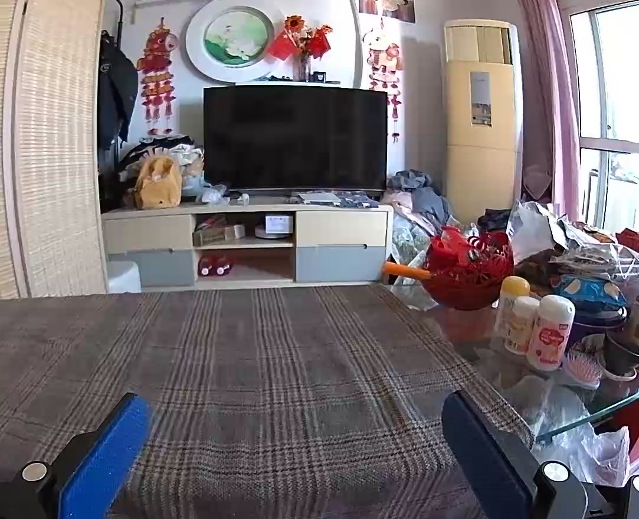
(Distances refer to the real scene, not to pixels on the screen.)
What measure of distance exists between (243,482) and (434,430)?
204 millimetres

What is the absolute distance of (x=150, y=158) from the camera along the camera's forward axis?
1.674m

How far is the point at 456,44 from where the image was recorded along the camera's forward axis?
1.781 metres

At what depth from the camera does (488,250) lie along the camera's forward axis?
70.4cm

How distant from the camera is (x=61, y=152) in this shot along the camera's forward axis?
91.9 cm

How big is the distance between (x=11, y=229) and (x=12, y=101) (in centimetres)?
35.6

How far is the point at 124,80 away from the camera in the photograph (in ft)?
5.682

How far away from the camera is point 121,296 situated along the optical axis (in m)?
0.690

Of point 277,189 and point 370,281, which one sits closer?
point 370,281

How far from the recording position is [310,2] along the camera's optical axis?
1.957m

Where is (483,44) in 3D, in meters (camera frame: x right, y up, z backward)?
(0.968, 1.271, -1.697)

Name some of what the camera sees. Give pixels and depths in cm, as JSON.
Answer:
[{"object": "red basket", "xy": [466, 268], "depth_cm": 63.0}]

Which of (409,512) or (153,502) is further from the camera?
(409,512)

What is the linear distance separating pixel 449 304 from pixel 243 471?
51.6cm

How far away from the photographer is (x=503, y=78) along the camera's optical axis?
66.66 inches

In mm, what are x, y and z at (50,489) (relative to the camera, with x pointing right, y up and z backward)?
(-59, -50, -52)

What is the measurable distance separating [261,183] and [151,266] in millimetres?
779

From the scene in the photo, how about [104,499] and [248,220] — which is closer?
[104,499]
